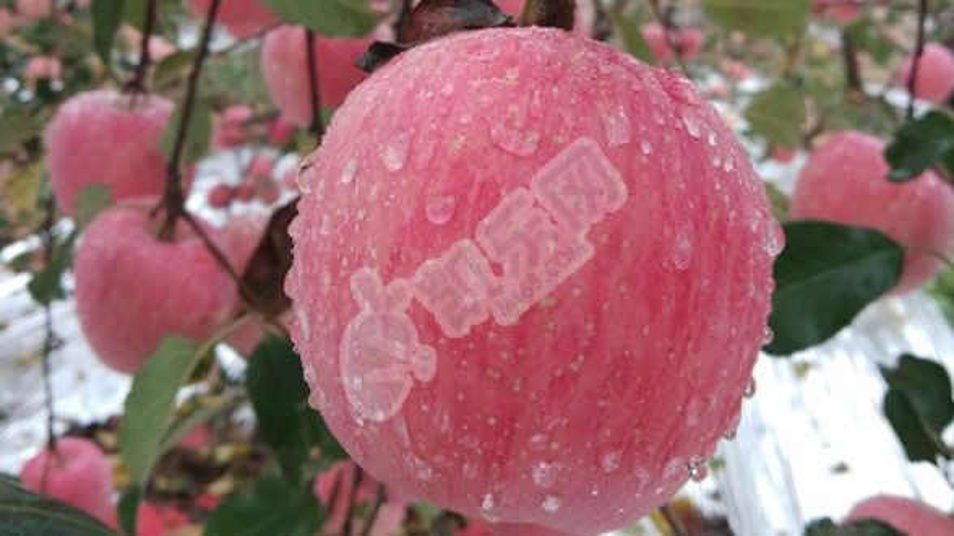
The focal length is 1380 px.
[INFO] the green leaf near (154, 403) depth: 58.2cm
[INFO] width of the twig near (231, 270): 0.4cm
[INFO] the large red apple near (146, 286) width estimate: 8.2cm
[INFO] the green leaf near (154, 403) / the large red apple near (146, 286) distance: 11.1cm
